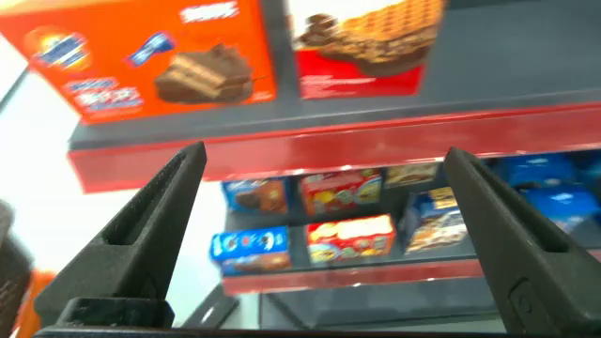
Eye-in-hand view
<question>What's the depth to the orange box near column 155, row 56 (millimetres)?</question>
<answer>216</answer>
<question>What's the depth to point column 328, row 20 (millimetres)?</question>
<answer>198</answer>
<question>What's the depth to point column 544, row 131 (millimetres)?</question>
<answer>245</answer>
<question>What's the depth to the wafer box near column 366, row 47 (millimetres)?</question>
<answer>213</answer>
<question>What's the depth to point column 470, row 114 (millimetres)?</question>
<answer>238</answer>
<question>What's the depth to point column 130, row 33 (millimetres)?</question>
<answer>202</answer>
